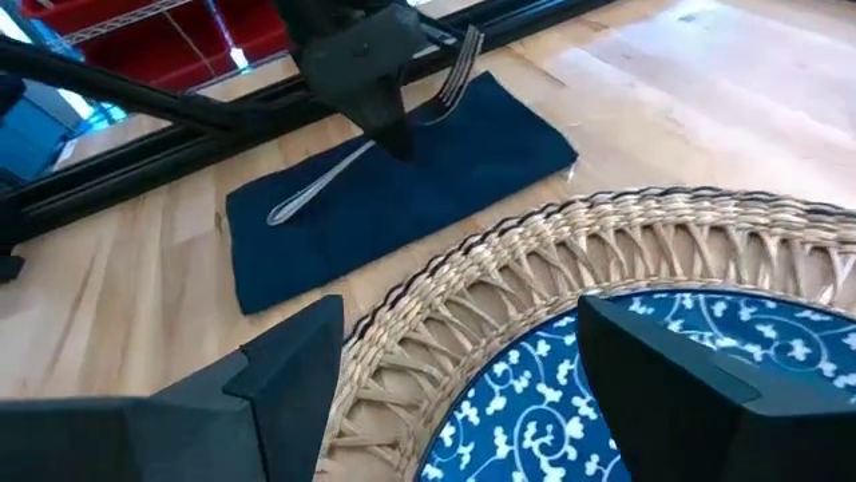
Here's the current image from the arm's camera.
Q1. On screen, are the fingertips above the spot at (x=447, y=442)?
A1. yes

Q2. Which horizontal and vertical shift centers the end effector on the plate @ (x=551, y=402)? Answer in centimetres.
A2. right by 4.0, down by 6.9

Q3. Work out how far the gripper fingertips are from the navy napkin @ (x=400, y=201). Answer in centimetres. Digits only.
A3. 19.7

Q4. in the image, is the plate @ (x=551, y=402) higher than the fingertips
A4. no

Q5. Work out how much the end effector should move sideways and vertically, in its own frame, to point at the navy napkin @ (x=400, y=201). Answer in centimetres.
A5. left by 3.0, down by 2.3

